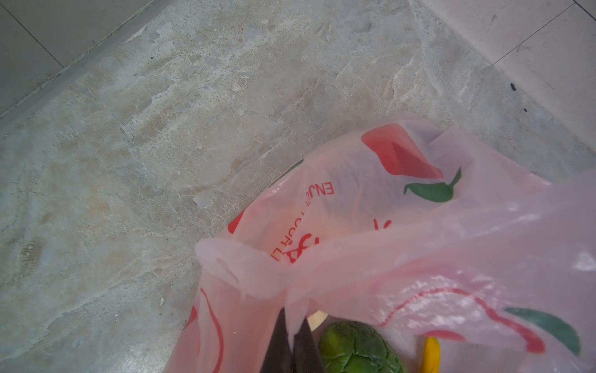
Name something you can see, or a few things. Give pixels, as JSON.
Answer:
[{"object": "green ball", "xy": [354, 350]}, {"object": "cream fruit", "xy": [318, 318]}]

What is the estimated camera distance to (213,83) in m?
0.20

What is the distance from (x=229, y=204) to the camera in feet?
0.60

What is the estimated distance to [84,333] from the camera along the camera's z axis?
0.14m

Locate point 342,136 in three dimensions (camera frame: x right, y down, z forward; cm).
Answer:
(5.4, -5.7, 21.3)

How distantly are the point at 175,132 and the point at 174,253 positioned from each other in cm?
9.8

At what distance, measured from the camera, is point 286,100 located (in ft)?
0.71

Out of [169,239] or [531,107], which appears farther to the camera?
[531,107]

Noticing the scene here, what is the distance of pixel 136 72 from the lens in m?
0.19

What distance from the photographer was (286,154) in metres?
0.20

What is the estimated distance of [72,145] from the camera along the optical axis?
0.550 feet

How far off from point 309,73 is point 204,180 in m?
0.16

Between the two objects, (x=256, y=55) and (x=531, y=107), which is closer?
(x=256, y=55)

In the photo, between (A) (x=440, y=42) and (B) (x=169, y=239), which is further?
(A) (x=440, y=42)

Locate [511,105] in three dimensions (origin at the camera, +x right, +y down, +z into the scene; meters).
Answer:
(0.303, -0.116, 0.286)

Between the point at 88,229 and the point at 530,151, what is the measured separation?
0.49 meters

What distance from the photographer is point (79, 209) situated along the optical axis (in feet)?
0.52

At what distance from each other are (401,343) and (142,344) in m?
0.21
